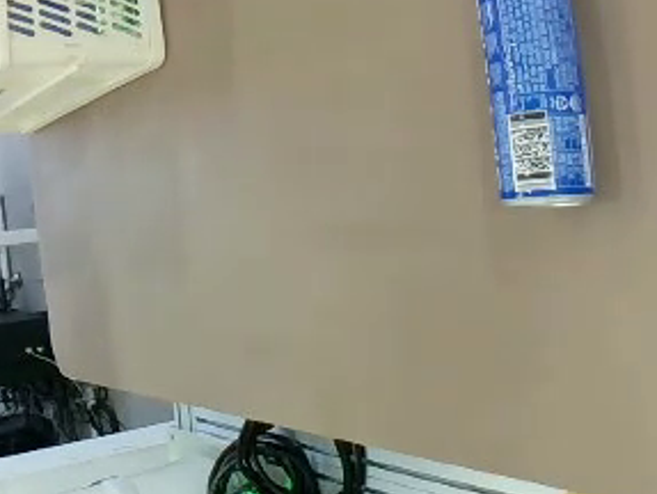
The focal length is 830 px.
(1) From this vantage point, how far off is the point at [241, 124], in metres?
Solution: Somewhere near 0.701 metres.
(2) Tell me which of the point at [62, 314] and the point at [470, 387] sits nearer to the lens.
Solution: The point at [470, 387] is in front.
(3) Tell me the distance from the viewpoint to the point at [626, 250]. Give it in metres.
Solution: Close to 0.440 metres.
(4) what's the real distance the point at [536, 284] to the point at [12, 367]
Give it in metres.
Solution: I'd say 2.676 metres.
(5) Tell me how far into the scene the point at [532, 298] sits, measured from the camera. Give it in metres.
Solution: It's about 0.493 metres away.
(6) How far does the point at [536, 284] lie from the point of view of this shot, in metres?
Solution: The camera is 0.489 metres from the point at [536, 284].
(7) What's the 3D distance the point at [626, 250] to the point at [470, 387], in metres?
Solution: It's about 0.149 metres.
